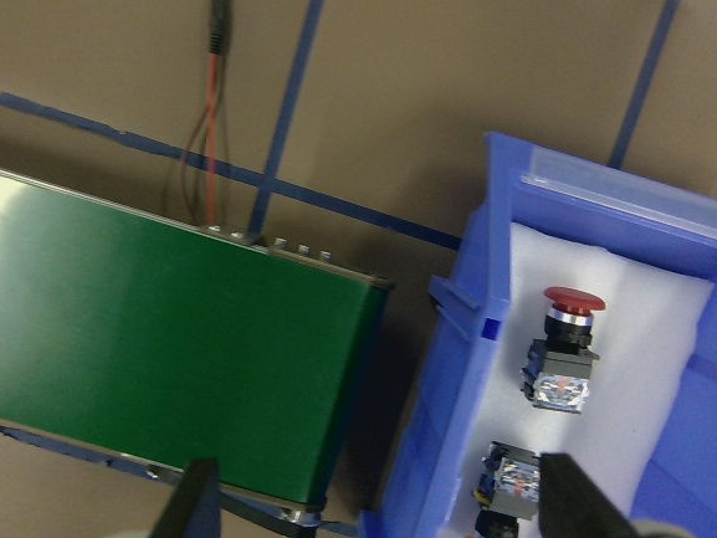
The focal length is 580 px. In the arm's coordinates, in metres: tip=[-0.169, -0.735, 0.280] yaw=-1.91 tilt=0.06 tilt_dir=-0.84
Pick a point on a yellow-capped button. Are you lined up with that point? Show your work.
Yellow-capped button: pixel (503, 498)
Where the gripper would land: (344, 337)
Error right in the picture ≈ 0.105 m
Error up in the picture ≈ -0.115 m
Picture right, in the arm's axes = (cos(yaw), sin(yaw)) = (cos(-1.91), sin(-1.91)) = (-0.333, -0.943)
Picture up, in the arm's axes = (-sin(yaw), cos(yaw)) = (0.943, -0.333)
Move = error right × picture right + error up × picture up = 0.105 × (-0.333, -0.943) + (-0.115) × (0.943, -0.333) = (-0.143, -0.061) m
Target = tip + move = (-0.169, -0.735) + (-0.143, -0.061) = (-0.312, -0.796) m
Length of the move = √((-0.143)² + (-0.061)²) = 0.155 m
Lined up (within 0.02 m)? 0.155 ≥ 0.02, so no
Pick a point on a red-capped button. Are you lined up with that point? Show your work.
Red-capped button: pixel (567, 346)
Where the gripper would land: (344, 337)
Error right in the picture ≈ 0.146 m
Error up in the picture ≈ -0.012 m
Picture right, in the arm's axes = (cos(yaw), sin(yaw)) = (cos(-1.91), sin(-1.91)) = (-0.333, -0.943)
Picture up, in the arm's axes = (-sin(yaw), cos(yaw)) = (0.943, -0.333)
Move = error right × picture right + error up × picture up = 0.146 × (-0.333, -0.943) + (-0.012) × (0.943, -0.333) = (-0.060, -0.134) m
Target = tip + move = (-0.169, -0.735) + (-0.060, -0.134) = (-0.229, -0.869) m
Length of the move = √((-0.060)² + (-0.134)²) = 0.147 m
Lined up (within 0.02 m)? 0.147 ≥ 0.02, so no
